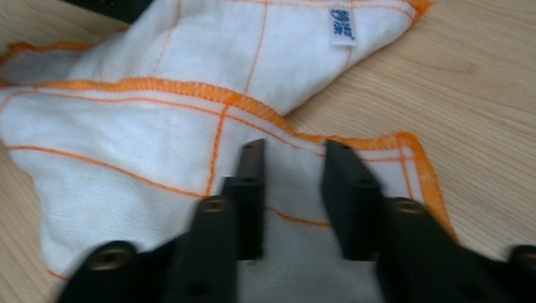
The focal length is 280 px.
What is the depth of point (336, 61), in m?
0.134
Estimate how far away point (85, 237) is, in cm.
8.1
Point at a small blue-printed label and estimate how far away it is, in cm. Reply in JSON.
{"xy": [341, 15], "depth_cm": 13.7}
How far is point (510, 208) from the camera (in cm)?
10.8
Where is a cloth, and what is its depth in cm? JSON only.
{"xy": [133, 111], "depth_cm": 9.8}
